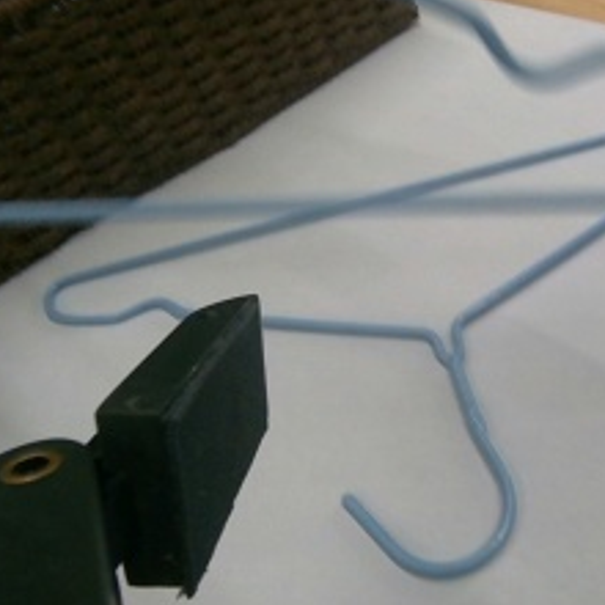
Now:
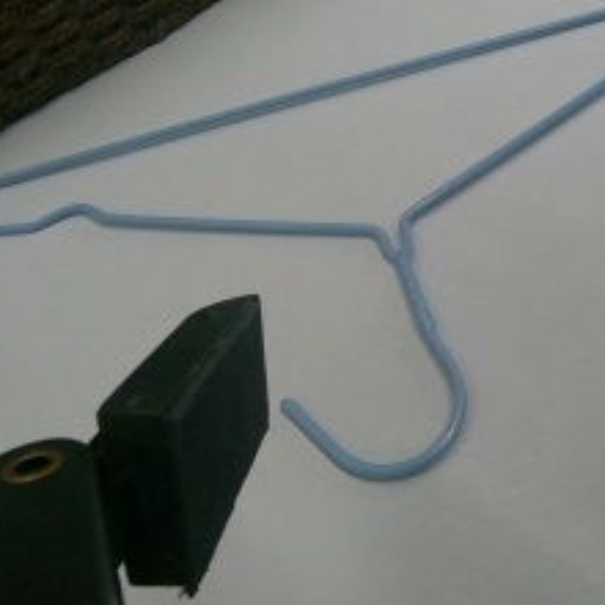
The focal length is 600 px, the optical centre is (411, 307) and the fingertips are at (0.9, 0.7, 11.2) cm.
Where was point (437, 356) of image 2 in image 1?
[488, 458]
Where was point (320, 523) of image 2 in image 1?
out of view
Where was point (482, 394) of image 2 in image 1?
[530, 497]
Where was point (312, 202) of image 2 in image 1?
[370, 304]
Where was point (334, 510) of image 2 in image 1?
out of view
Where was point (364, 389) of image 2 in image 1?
[419, 487]
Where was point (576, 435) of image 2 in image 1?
out of view
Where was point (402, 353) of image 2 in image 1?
[455, 454]
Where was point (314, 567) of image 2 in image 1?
out of view
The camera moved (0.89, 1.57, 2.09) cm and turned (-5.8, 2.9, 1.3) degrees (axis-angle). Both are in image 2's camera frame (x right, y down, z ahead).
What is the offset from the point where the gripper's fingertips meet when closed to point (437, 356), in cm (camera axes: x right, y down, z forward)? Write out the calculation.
Match in image 1: (488, 458)
Lens distortion: small
Corrected for the turn = (488, 458) rotated by (5.8, -2.9, -1.3) degrees = (459, 393)
Parallax in y = 393 - 356 = 37 px
Pixels from centre = 393 - 307 = 86 px
Depth = (focal length * move down - pixels from centre * move ahead) / parallax = (600 * 1.57 - 86 * 2.09) / 37 = (942 - 179.74) / 37 = 762.26 / 37 = 20.6 cm
Right of the camera = (x - centre x) * depth / focal length = (437 - 411) * 20.6 / 600 = 0.9 cm
Down from the camera = (y - centre y) * depth / focal length = (356 - 307) * 20.6 / 600 = 1.7 cm
From the fingertips = (right, down, depth) - fingertips = (0.9, 1.7, 20.6) - (0.9, 0.7, 11.2) = (0.0, 1.0, 9.4) cm
If I closed now, would that point be between the fingertips? no
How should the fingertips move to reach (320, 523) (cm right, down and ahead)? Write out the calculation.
Match in image 1: out of view, so can't triangulate
Depth: about 17.8 cm
Right of the camera = (x - centre x) * depth / focal length = (320 - 411) * 17.8 / 600 = -2.7 cm
Down from the camera = (y - centre y) * depth / focal length = (523 - 307) * 17.8 / 600 = 6.4 cm
From the fingertips = (right, down, depth) - fingertips = (-2.7, 6.4, 17.8) - (0.9, 0.7, 11.2) = (-3.6, 5.7, 6.6) cm
If I closed now, would that point be between the fingertips? no
